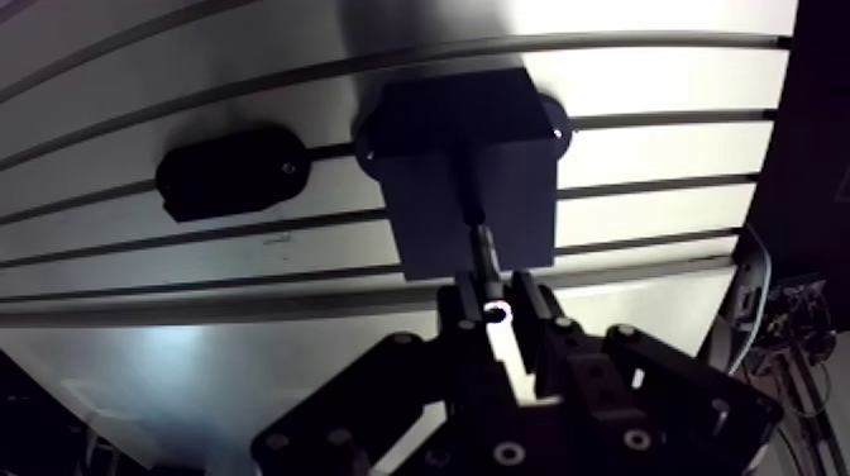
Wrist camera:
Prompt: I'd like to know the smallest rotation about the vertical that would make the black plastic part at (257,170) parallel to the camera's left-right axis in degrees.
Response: 7 deg

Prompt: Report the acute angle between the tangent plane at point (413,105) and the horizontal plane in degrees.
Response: 88 deg

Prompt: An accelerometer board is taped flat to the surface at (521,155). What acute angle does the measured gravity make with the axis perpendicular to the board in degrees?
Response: 1 deg

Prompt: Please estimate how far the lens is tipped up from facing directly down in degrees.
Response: 41 deg

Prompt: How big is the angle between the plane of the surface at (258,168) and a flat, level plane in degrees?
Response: 20 deg

